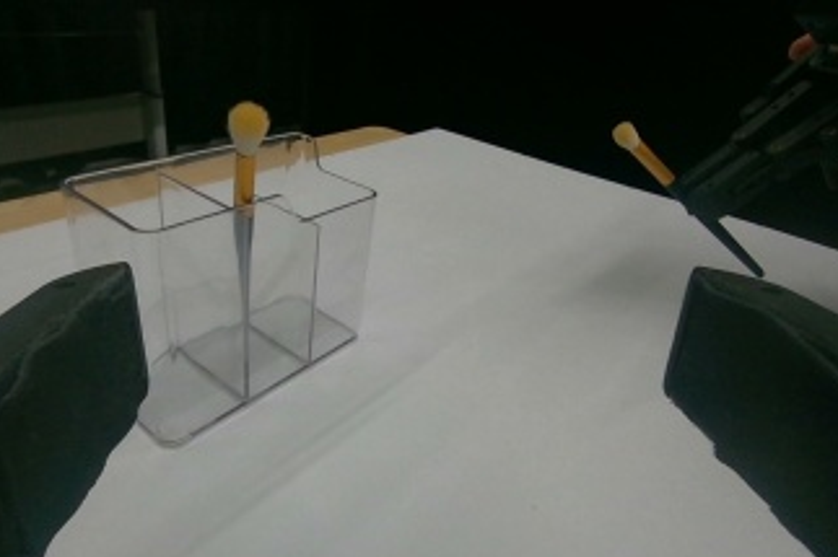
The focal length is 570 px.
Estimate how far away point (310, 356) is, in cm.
28.9
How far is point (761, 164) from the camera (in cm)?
30.8
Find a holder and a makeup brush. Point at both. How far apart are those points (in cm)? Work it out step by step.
Holder: pixel (250, 304), depth ≈ 23.6 cm
Makeup brush: pixel (655, 164), depth ≈ 32.4 cm
Offset in the image plane ≈ 23.1 cm
Depth offset = 32.4 - 23.6 = 8.8 cm
Straight-line distance = √(offset in the image plane² + depth offset²) = √(23.1² + 8.8²) = 24.7 cm
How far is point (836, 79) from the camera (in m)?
0.30
